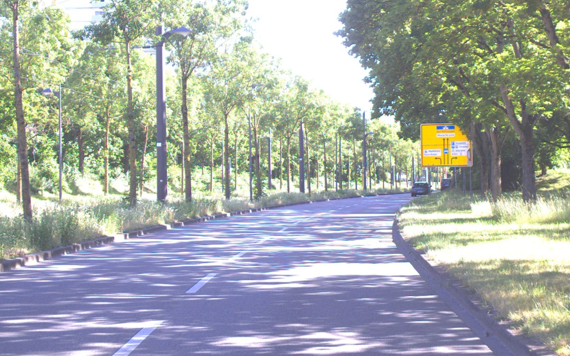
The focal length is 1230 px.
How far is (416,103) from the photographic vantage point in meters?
58.4

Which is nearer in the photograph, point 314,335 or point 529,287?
point 314,335

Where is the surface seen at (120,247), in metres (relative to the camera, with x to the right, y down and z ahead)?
(-3.38, 1.42, 25.28)

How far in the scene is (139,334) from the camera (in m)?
11.6

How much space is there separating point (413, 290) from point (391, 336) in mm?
4457

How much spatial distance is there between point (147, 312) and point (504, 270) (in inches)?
226

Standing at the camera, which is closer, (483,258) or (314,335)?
(314,335)

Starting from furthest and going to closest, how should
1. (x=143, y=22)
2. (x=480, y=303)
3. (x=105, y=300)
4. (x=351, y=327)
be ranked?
(x=143, y=22) → (x=105, y=300) → (x=480, y=303) → (x=351, y=327)

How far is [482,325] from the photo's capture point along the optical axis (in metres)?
12.3

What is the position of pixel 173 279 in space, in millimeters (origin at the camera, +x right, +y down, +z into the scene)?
(-1609, 1453, 17734)

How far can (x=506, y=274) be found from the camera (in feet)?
52.7

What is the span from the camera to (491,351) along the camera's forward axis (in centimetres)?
1041

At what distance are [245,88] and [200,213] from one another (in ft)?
45.9

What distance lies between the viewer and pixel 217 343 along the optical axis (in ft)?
36.1

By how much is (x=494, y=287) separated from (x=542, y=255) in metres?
5.78

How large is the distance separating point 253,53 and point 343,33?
1947 centimetres

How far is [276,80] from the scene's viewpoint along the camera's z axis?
54.9 m

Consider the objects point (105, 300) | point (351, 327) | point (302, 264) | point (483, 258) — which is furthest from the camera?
point (302, 264)

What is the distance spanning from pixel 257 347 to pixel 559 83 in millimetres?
15754

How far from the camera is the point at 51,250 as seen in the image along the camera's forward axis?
22.0 metres

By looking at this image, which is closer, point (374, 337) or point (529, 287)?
point (374, 337)

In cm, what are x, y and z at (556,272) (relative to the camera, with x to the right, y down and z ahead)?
(358, 123, 1615)

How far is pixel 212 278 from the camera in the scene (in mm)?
17632
